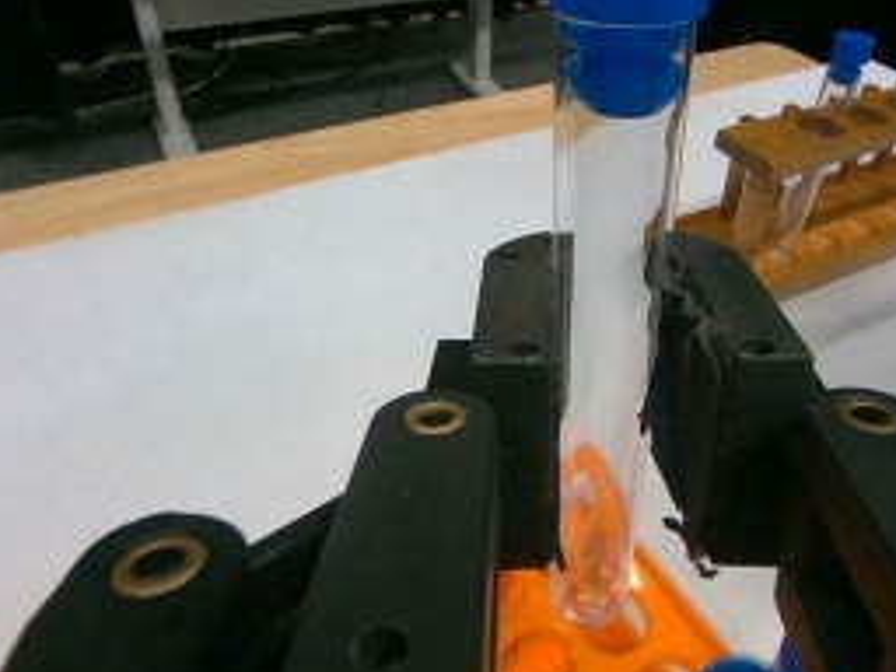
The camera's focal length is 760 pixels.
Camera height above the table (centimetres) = 23
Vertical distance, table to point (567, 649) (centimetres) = 5
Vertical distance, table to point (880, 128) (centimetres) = 8
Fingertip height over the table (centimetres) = 16
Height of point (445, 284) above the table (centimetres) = 0
